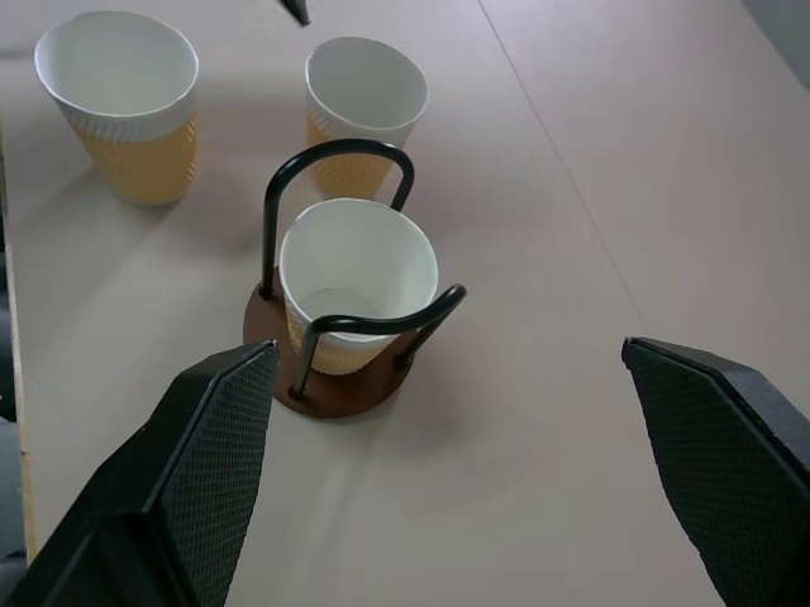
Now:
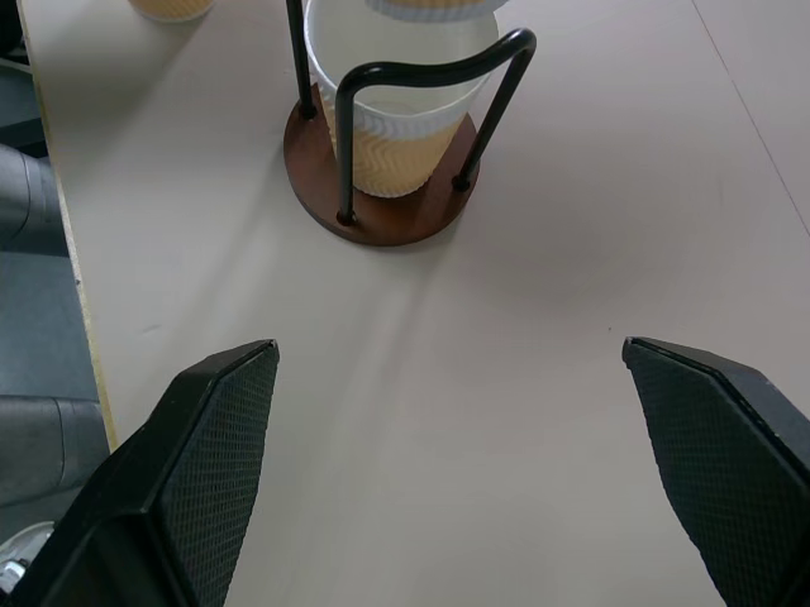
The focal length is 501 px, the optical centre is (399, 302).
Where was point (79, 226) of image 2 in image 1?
[36, 395]
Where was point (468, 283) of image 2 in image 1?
[405, 452]
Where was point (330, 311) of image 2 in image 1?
[278, 481]
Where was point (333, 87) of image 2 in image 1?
[301, 310]
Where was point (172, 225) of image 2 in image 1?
[131, 394]
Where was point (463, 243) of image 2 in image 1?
[401, 414]
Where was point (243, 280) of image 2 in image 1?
hidden
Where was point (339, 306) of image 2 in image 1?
[287, 476]
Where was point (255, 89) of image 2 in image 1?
[219, 266]
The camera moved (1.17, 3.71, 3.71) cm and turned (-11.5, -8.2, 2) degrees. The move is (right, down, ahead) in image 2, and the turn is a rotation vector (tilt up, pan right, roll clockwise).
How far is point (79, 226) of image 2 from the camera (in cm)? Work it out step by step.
Same point in image 1: (36, 395)
Lens distortion: small
Corrected for the turn = (36, 395) rotated by (11.5, 8.2, -2) degrees = (142, 300)
Parallax in y = 300 - 226 = 74 px
Pixels from centre = 300 - 302 = -2 px
Depth = (focal length × move down - pixels from centre × move ahead) / parallax = (501 × 3.71 - (-2) × 3.71) / 74 = (1858.71 - (-7.42)) / 74 = 1866.13 / 74 = 25.2 cm
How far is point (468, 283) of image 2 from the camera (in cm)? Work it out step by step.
Same point in image 1: (405, 452)
Lens distortion: small
Corrected for the turn = (405, 452) rotated by (11.5, 8.2, -2) degrees = (479, 347)
Parallax in y = 347 - 283 = 64 px
Pixels from centre = 347 - 302 = 45 px
Depth = (focal length × move down - pixels from centre × move ahead) / parallax = (501 × 3.71 - 45 × 3.71) / 64 = (1858.71 - 166.95) / 64 = 1691.76 / 64 = 26.4 cm
